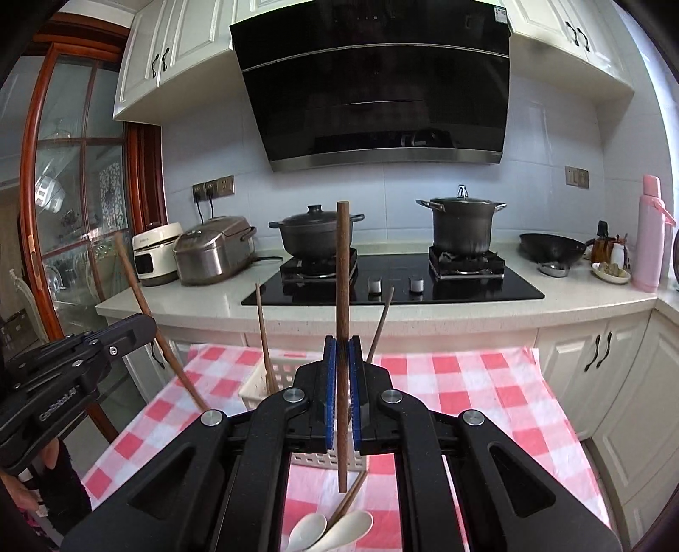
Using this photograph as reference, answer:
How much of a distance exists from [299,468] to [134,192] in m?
1.494

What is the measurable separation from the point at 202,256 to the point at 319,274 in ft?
1.381

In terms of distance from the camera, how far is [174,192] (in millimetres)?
1164

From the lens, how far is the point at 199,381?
0.505 metres

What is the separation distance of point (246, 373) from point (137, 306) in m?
0.550

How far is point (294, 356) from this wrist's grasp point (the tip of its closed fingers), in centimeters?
49.6

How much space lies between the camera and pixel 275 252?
3.789 ft

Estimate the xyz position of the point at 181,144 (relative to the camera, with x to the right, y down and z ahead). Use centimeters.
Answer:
(-84.8, -72.4, 106.6)

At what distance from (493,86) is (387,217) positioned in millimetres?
689

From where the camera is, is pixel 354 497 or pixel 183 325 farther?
pixel 183 325

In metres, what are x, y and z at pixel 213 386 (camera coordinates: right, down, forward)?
(-0.279, 0.230, 0.489)

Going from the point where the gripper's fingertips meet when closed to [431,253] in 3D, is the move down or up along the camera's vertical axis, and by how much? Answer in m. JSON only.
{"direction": "up", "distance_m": 0.128}

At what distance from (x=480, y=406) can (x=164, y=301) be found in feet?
3.053

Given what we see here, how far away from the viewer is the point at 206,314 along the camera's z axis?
0.625 meters

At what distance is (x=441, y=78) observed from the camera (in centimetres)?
61.9

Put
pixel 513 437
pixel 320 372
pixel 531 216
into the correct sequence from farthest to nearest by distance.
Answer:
pixel 531 216 > pixel 513 437 > pixel 320 372

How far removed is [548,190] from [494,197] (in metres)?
0.311

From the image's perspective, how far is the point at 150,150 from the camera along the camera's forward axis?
1.042m

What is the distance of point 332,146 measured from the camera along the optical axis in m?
0.869

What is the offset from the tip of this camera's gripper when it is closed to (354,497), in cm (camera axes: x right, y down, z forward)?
(1.6, 24.4, 12.4)

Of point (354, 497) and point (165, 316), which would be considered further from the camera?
point (165, 316)

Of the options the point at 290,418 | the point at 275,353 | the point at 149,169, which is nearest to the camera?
the point at 290,418

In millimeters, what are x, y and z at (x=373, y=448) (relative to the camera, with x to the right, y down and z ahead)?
(10, 50, 66)

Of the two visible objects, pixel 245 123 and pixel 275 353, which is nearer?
pixel 275 353

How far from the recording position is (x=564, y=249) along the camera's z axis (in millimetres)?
713

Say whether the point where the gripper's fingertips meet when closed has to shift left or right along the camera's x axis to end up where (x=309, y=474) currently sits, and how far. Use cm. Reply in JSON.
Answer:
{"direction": "left", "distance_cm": 4.6}

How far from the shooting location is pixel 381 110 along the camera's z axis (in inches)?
29.36
